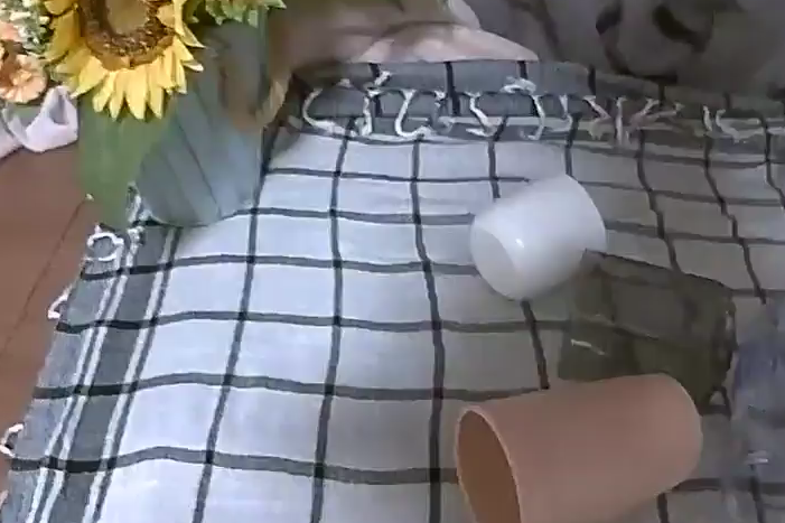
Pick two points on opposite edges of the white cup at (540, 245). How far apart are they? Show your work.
Actual span ≈ 6.1 cm
Endpoints: (514, 193), (559, 284)
Span in the image = sqrt((559 - 514)^2 + (284 - 193)^2) = 102 px
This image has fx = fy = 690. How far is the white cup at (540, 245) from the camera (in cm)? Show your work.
Depth = focal length * actual span / span in the image = 690 * 6.1 / 102 = 41.3 cm
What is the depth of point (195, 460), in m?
0.364
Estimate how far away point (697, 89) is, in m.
0.526
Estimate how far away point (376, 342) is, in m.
0.416
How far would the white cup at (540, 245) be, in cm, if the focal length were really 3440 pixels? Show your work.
Depth = focal length * actual span / span in the image = 3440 * 6.1 / 102 = 205.7 cm
